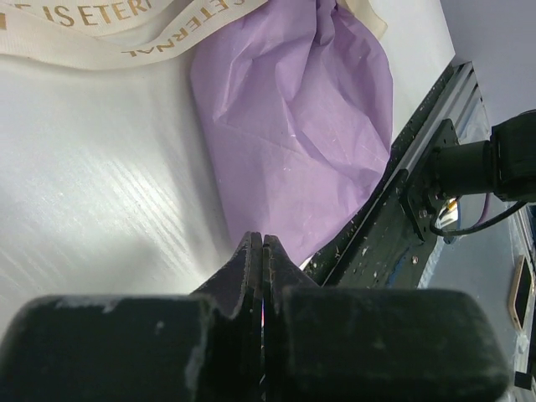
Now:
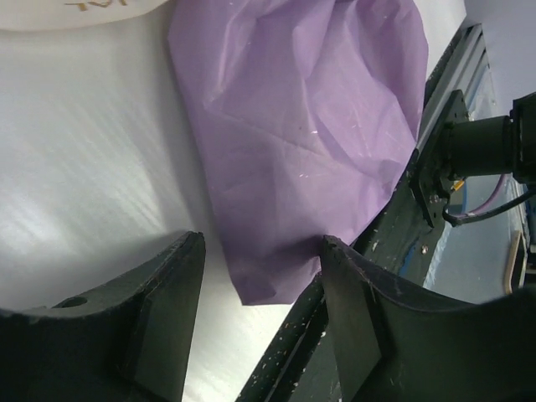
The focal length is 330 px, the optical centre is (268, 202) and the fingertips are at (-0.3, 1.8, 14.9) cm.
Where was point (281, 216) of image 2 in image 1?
[271, 204]
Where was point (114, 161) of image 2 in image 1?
[147, 161]
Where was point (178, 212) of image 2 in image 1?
[193, 202]
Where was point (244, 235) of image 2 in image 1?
[243, 218]
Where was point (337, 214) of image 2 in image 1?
[318, 203]
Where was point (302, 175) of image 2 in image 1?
[286, 168]
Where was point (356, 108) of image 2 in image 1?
[335, 125]
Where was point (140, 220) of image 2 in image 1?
[164, 206]
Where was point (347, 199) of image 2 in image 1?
[327, 192]
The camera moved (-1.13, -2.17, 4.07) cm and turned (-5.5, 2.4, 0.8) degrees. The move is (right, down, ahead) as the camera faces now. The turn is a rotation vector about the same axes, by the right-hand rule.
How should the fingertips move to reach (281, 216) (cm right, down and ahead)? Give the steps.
In image 1: (271, 204)
Lens distortion: small
Corrected for the turn = (271, 204) rotated by (5.5, -2.4, -0.8) degrees = (257, 172)
Parallax in y = 172 - 216 = -44 px
Pixels from centre = 172 - 202 = -30 px
Depth = (focal length × move down - pixels from centre × move ahead) / parallax = (330 × (-2.17) - (-30) × 4.07) / (-44) = (-716.1 - (-122.1)) / (-44) = -594 / (-44) = 13.5 cm
Right of the camera = (x - centre x) × depth / focal length = (281 - 268) × 13.5 / 330 = 0.5 cm
Down from the camera = (y - centre y) × depth / focal length = (216 - 202) × 13.5 / 330 = 0.6 cm
From the fingertips = (right, down, depth) - fingertips = (0.5, 0.6, 13.5) - (-0.3, 1.8, 14.9) = (0.8, -1.2, -1.4) cm
Is that point where the fingertips would close? no
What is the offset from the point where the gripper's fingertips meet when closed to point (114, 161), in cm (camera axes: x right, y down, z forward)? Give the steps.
In image 1: (147, 161)
Lens distortion: small
Corrected for the turn = (147, 161) rotated by (5.5, -2.4, -0.8) degrees = (128, 129)
Parallax in y = 129 - 161 = -32 px
Pixels from centre = 129 - 202 = -73 px
Depth = (focal length × move down - pixels from centre × move ahead) / parallax = (330 × (-2.17) - (-73) × 4.07) / (-32) = (-716.1 - (-297.11)) / (-32) = -418.99 / (-32) = 13.1 cm
Right of the camera = (x - centre x) × depth / focal length = (114 - 268) × 13.1 / 330 = -6.1 cm
Down from the camera = (y - centre y) × depth / focal length = (161 - 202) × 13.1 / 330 = -1.6 cm
From the fingertips = (right, down, depth) - fingertips = (-6.1, -1.6, 13.1) - (-0.3, 1.8, 14.9) = (-5.8, -3.4, -1.8) cm
Is that point where the fingertips would close? no
